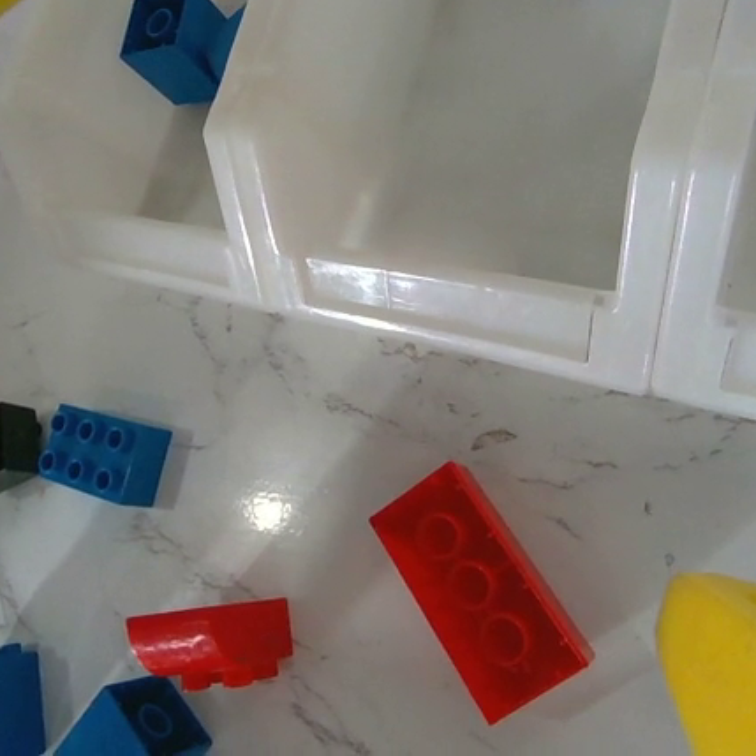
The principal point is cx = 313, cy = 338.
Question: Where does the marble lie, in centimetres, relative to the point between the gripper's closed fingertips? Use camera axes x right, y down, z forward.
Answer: (0.6, 0.0, 15.7)

